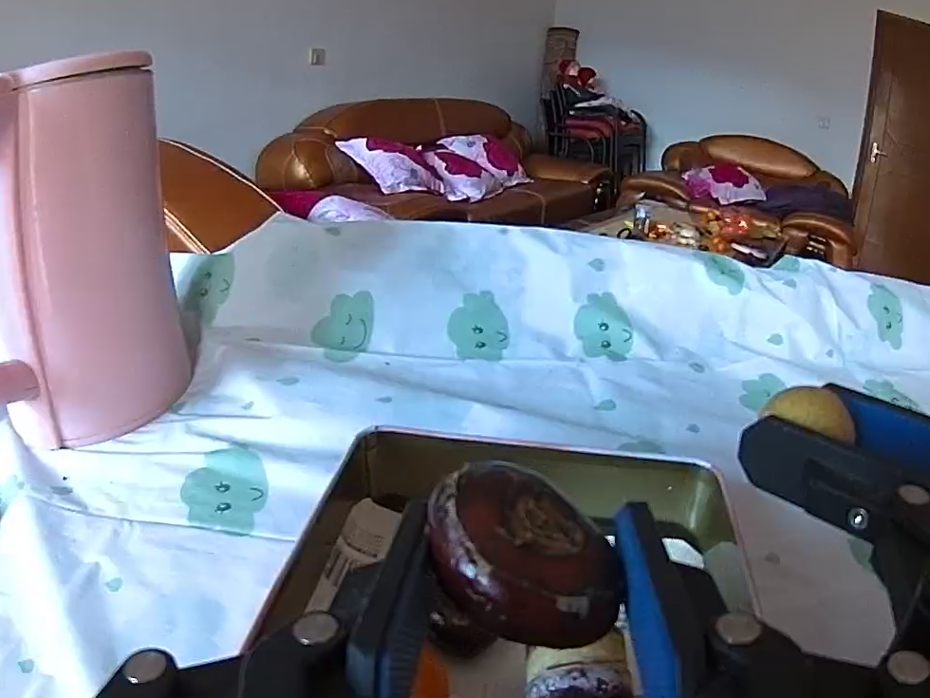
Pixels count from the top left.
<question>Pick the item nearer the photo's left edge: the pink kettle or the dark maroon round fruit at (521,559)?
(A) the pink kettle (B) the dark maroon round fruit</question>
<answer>A</answer>
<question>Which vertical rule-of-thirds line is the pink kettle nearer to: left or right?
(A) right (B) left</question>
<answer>B</answer>
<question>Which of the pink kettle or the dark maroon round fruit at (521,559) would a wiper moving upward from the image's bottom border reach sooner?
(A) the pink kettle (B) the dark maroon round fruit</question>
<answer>B</answer>
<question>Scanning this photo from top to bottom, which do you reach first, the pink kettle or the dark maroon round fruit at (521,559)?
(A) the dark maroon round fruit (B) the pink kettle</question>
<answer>B</answer>
